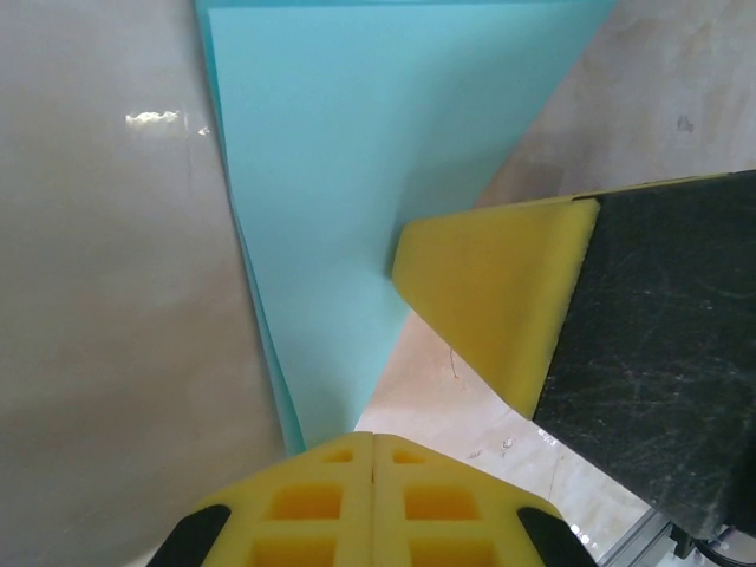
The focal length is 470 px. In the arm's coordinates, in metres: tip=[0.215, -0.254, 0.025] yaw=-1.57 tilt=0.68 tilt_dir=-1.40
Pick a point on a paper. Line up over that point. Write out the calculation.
Paper: pixel (371, 118)
Going straight down, the gripper lands at: (339, 426)
Offset right in the image ≈ 0.009 m
Offset up in the image ≈ 0.064 m
Image right, in the arm's axes = (cos(yaw), sin(yaw)) = (cos(-1.57), sin(-1.57)) = (0.001, -1.000)
Image up, in the arm's axes = (-sin(yaw), cos(yaw)) = (1.000, 0.001)
Move = offset right · image right + offset up · image up = 0.009 · (0.001, -1.000) + 0.064 · (1.000, 0.001) = (0.064, -0.009) m
Goal = tip + move = (0.215, -0.254) + (0.064, -0.009) = (0.279, -0.263) m
Distance to move = √(0.064² + (-0.009)²) = 0.065 m
Lined up already (within 0.02 m)? 0.065 ≥ 0.02, so no
